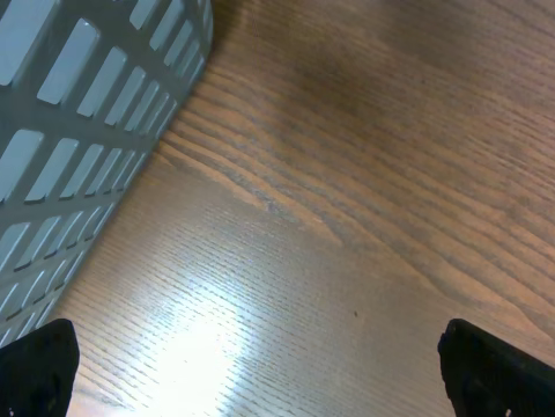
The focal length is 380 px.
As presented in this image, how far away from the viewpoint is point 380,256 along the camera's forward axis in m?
0.275

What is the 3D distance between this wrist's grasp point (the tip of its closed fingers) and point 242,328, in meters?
0.194

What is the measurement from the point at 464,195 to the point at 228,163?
17.0 centimetres

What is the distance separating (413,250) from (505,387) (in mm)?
211

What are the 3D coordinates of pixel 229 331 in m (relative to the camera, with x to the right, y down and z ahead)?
(-0.036, 0.093, 0.280)

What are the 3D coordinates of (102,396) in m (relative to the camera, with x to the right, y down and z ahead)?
(-0.138, 0.148, 0.285)

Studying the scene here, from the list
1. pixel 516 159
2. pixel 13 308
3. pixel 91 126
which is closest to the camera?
pixel 91 126

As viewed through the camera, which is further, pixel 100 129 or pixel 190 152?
pixel 190 152

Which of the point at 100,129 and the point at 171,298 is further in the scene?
the point at 171,298

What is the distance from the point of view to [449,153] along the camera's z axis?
27.2cm

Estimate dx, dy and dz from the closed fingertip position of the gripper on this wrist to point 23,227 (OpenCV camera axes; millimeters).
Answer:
(-91, -27, 43)

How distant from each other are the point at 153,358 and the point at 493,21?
348mm

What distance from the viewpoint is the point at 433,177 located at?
273mm

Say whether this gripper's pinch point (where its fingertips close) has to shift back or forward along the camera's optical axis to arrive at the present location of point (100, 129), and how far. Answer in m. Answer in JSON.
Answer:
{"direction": "forward", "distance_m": 0.054}

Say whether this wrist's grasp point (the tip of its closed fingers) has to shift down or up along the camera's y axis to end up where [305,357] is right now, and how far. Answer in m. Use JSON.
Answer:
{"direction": "down", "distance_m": 0.076}

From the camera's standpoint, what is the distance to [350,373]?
278mm

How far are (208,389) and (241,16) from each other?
0.918 ft

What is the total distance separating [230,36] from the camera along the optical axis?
0.900 ft

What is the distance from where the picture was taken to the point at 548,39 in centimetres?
26.8

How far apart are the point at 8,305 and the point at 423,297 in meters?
0.256

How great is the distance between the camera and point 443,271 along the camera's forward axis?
274 mm

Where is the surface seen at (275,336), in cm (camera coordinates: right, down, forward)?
(-0.2, 9.5, 27.9)

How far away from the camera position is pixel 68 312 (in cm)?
28.4

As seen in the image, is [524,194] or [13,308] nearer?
[13,308]

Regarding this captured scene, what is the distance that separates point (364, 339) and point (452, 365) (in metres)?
0.198

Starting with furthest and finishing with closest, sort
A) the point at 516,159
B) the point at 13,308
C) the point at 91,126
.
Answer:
1. the point at 516,159
2. the point at 13,308
3. the point at 91,126

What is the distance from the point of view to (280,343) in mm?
279
